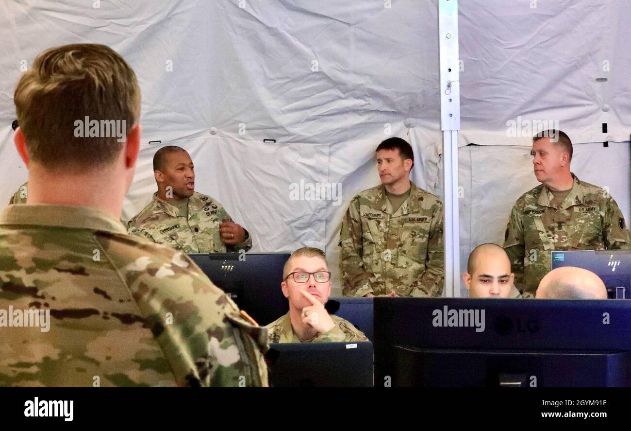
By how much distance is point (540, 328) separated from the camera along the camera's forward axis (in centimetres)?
162

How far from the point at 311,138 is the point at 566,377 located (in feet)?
8.88

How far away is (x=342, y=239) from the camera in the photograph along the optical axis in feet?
13.4

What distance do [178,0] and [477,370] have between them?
3007mm

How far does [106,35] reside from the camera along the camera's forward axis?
394 centimetres

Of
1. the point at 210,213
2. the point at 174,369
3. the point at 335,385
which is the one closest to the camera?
the point at 174,369

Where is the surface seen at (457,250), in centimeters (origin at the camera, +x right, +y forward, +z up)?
(63, 322, -16)

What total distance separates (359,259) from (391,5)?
4.70 ft

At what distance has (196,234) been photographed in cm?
391

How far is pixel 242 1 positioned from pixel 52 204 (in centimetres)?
275

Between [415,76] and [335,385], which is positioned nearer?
[335,385]

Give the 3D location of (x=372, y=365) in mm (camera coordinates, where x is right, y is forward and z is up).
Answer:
(133, 1704, -352)

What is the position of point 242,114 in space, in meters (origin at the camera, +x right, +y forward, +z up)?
(-0.41, 4.07, 0.56)

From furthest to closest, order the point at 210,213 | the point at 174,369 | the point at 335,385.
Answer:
1. the point at 210,213
2. the point at 335,385
3. the point at 174,369

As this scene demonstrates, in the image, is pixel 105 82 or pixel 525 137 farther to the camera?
pixel 525 137

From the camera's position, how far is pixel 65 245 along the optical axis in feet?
4.74

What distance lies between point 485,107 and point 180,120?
1.72 meters

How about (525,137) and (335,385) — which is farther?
(525,137)

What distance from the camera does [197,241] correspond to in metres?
3.92

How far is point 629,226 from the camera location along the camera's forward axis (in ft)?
13.4

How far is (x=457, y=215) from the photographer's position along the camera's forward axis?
3.24 meters

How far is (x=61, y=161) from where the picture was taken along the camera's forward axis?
155cm

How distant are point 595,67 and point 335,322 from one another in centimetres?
261
